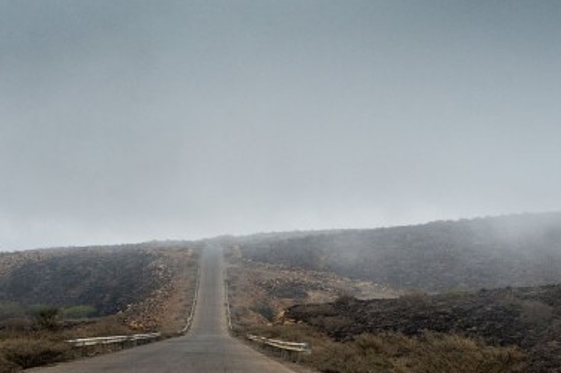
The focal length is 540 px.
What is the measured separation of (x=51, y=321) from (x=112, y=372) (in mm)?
19114

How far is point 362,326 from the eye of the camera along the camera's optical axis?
3346 centimetres

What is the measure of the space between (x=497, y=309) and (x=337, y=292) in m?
35.0

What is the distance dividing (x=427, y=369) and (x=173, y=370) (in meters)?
7.46

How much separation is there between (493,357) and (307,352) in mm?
12914

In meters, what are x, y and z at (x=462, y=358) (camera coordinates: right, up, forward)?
(4.13, -3.99, 12.62)

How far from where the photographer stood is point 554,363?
18996 millimetres

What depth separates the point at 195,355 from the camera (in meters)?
22.4

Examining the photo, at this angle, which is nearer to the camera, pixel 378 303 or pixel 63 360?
pixel 63 360

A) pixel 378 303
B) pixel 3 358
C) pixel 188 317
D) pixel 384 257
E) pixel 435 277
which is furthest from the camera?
pixel 384 257

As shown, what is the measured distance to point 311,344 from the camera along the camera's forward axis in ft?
90.7

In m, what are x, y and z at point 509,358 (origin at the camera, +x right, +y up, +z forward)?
(5.08, -3.89, 12.40)

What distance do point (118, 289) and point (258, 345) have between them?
130 ft

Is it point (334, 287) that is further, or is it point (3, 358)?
point (334, 287)

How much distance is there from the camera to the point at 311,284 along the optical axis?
67872mm

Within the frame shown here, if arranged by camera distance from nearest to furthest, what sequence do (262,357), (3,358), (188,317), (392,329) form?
(3,358)
(262,357)
(392,329)
(188,317)

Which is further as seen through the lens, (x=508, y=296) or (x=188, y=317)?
(x=188, y=317)

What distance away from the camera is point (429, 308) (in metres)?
32.9

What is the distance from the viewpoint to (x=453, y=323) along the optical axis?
2799 centimetres

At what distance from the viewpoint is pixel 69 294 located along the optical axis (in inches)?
2672

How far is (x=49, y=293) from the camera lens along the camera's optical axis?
69021 millimetres

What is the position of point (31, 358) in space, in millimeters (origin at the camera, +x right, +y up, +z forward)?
(-9410, -6568, 19437)

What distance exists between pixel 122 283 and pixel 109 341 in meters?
45.1
